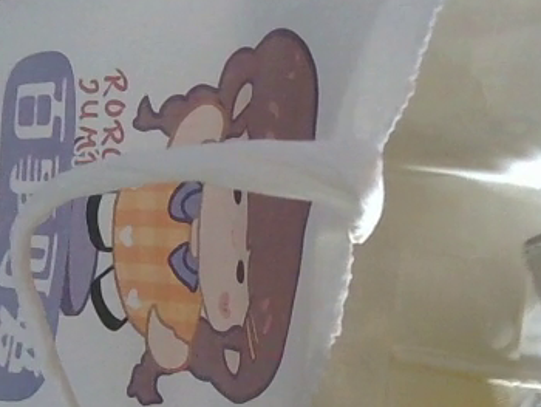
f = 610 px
- how far away is the surface at (449, 225) from the camera in this shot
Report lengths in millimeters. A rough figure will do. Leave out the unit.
= 217
- How far off is the surface at (135, 234) from whoever took this picture? Report lengths in millimeters. A rough figure will do. Leave out the unit.
= 140
- Please tell me whether the surface at (524, 314) or the surface at (138, 358) is farther from the camera.
= surface at (524, 314)
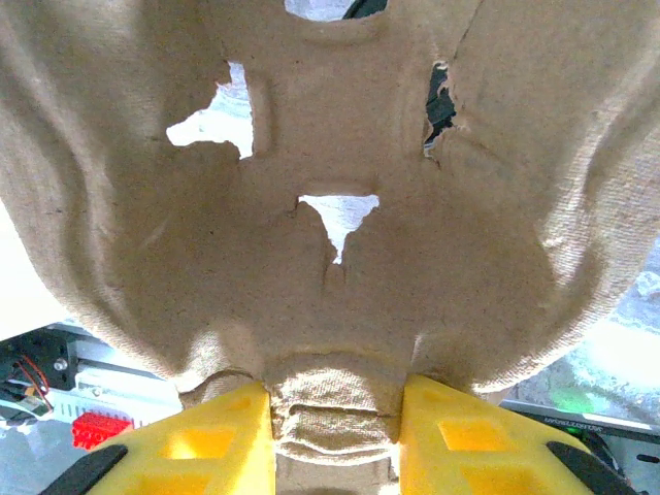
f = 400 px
- how far away is the surface at (36, 174) from the camera in this shot
Report lengths in millimeters. A rough figure will do. Leave out the unit.
= 66
- How far off is the surface at (58, 254) from whoever took this picture? Report lengths in millimeters. A rough figure will do. Leave out the unit.
= 72
- Please tell me whether the surface at (424, 450) or the surface at (632, 366) is farther from the camera.
= surface at (632, 366)
